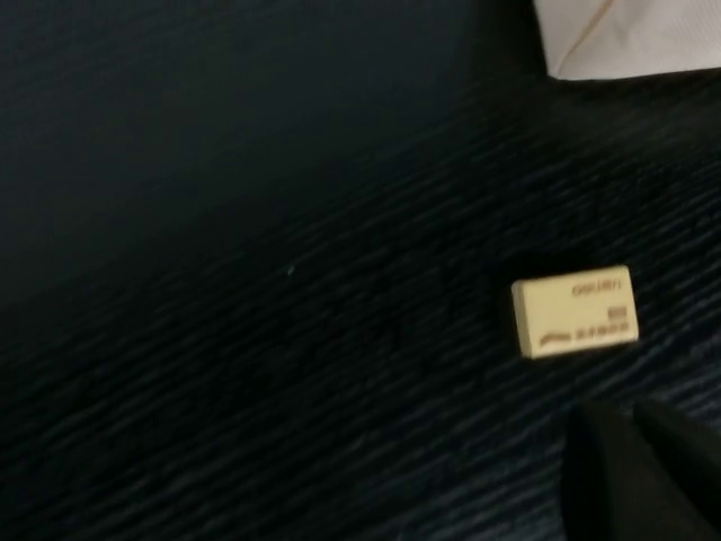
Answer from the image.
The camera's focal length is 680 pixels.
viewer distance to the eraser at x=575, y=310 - 20.3 centimetres
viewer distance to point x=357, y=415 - 20.7 centimetres
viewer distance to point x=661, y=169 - 21.8 centimetres
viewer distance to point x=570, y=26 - 19.7 centimetres
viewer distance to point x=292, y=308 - 20.7 centimetres
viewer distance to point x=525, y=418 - 21.1 centimetres
